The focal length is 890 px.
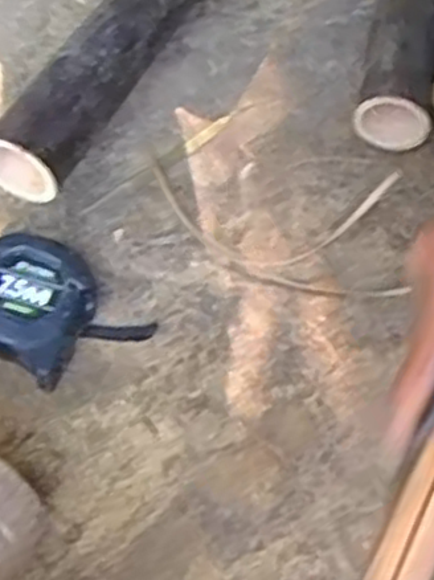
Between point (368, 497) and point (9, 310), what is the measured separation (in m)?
0.243

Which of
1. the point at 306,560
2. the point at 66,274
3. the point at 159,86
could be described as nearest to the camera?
the point at 306,560

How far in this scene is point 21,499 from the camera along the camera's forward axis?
48.4 centimetres

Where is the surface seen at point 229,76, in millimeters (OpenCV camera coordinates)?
(10, -175, 713)

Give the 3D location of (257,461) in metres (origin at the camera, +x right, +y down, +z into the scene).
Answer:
(0.025, 0.099, 0.553)

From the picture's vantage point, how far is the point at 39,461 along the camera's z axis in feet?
1.829

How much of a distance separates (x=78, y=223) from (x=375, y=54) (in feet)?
0.830

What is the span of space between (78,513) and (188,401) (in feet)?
0.289

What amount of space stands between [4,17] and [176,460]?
41.4 centimetres

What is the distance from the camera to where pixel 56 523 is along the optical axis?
540 millimetres

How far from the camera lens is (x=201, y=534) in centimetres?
53.6

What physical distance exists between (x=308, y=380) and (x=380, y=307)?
70 mm

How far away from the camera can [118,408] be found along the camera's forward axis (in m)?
0.573

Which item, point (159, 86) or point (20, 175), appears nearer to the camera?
point (20, 175)

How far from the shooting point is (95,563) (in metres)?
0.531

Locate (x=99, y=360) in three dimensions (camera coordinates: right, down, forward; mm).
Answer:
(-74, 43, 592)

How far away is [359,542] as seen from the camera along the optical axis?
53.1 cm

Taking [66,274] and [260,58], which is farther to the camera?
[260,58]

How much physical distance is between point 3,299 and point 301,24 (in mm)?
355

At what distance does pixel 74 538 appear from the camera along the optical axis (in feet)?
1.762

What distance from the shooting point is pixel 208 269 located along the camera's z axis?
2.034ft

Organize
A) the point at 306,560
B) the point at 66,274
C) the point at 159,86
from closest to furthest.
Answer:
the point at 306,560
the point at 66,274
the point at 159,86
